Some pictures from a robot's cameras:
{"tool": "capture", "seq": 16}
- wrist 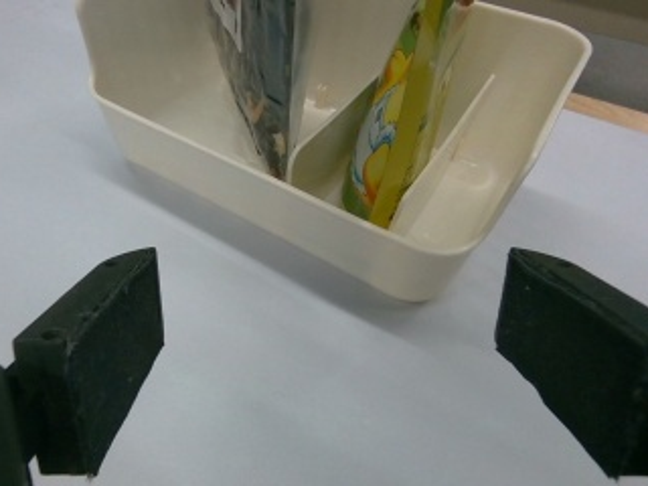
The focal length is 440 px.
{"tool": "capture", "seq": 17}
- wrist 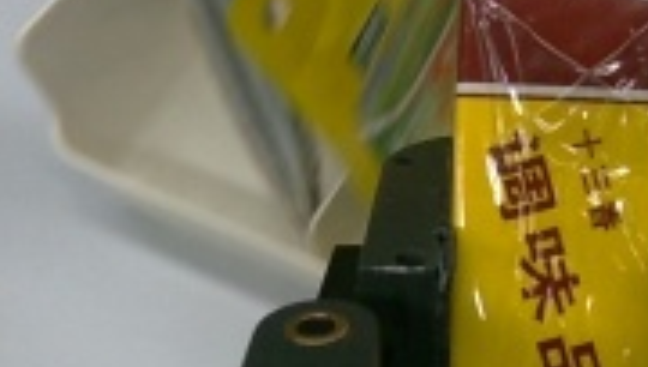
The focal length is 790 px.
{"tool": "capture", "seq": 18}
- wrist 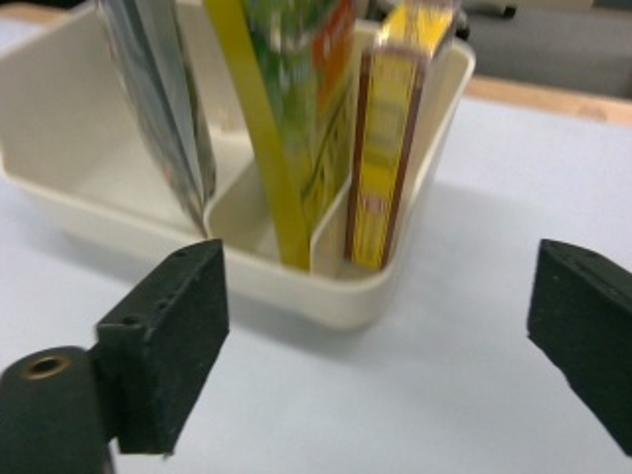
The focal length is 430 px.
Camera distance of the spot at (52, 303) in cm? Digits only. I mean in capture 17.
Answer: 37.6
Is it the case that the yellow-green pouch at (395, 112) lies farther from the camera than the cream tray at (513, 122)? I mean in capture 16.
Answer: no
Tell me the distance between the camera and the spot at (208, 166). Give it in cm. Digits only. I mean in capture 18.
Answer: 19.8
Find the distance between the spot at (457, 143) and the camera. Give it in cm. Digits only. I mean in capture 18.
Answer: 30.9
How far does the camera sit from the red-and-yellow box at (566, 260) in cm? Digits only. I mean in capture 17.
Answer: 8.0
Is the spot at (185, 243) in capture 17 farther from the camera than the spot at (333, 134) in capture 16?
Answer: yes
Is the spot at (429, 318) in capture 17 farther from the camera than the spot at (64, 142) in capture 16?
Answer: no
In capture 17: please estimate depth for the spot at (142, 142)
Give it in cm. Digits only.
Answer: 40.5
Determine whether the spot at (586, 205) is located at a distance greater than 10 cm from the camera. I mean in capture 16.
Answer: yes
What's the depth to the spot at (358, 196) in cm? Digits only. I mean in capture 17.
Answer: 31.6
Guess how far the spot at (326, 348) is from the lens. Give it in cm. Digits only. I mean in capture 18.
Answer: 21.1
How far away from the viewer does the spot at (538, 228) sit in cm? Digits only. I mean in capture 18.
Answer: 25.2
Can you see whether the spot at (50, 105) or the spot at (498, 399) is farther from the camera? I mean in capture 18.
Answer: spot at (50, 105)
